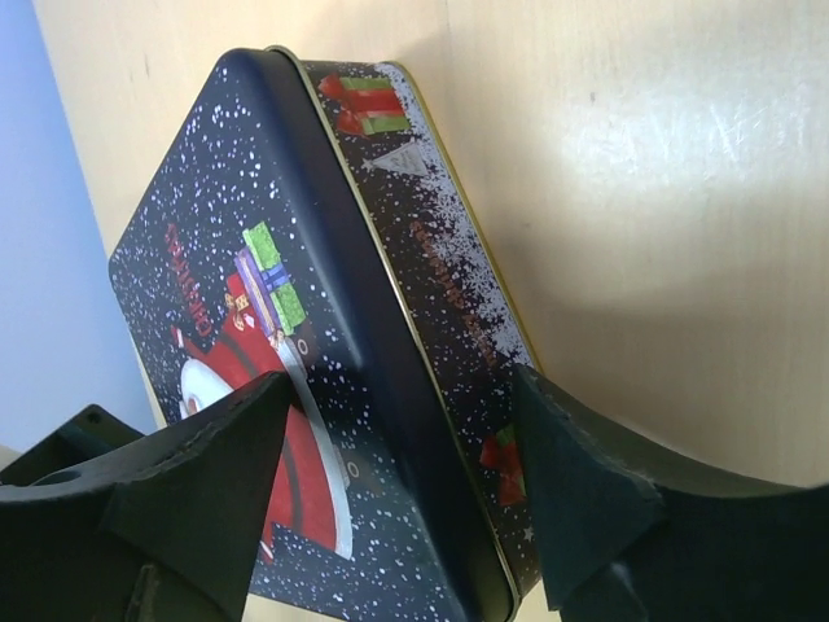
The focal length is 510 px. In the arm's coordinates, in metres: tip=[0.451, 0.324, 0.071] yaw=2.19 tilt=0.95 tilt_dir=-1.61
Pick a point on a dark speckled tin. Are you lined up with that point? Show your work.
Dark speckled tin: at (301, 240)
Where the gripper would land if lowered vertically: (398, 380)
Error right in the picture ≈ -0.008 m
Error up in the picture ≈ 0.044 m
Picture right, in the arm's axes = (cos(yaw), sin(yaw)) = (cos(2.19), sin(2.19)) = (-0.580, 0.814)
Picture up, in the arm's axes = (-sin(yaw), cos(yaw)) = (-0.814, -0.580)
Move = error right · picture right + error up · picture up = -0.008 · (-0.580, 0.814) + 0.044 · (-0.814, -0.580) = (-0.031, -0.032) m
Target = tip + move = (0.451, 0.324) + (-0.031, -0.032) = (0.420, 0.292) m
Length of the move = √((-0.031)² + (-0.032)²) = 0.045 m
Lined up (within 0.02 m)? 0.045 ≥ 0.02, so no
